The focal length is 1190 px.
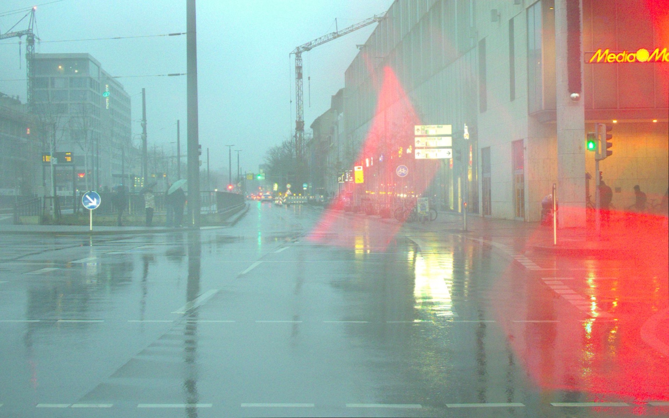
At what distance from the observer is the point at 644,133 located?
51.1 m

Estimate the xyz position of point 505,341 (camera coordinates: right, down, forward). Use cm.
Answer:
(825, 650, 5701)

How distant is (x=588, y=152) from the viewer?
45.0 metres

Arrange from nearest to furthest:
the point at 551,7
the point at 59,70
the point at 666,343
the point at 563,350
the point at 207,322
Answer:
the point at 666,343 < the point at 207,322 < the point at 59,70 < the point at 563,350 < the point at 551,7

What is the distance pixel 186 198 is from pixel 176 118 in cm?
552

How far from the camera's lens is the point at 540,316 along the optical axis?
50920 mm

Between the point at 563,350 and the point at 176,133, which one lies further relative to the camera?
the point at 563,350

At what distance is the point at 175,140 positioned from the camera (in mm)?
39824

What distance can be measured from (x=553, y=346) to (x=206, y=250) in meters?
14.7

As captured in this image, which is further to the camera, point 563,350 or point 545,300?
point 545,300

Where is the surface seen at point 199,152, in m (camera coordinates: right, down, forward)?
(-5.08, -1.99, 45.56)

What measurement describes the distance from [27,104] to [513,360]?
27202mm

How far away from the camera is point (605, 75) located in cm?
4844

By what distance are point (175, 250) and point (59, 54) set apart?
24.3ft

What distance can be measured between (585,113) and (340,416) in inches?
1524

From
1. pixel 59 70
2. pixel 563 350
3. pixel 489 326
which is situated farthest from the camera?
pixel 489 326

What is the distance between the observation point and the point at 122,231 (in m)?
39.4

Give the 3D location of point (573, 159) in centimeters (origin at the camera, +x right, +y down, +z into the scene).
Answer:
(913, -170, 4515)

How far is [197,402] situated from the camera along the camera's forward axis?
8161 millimetres

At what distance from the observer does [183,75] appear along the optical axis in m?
39.7

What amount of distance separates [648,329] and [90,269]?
28769mm

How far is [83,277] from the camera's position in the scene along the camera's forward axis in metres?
39.2

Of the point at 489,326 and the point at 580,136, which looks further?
the point at 489,326
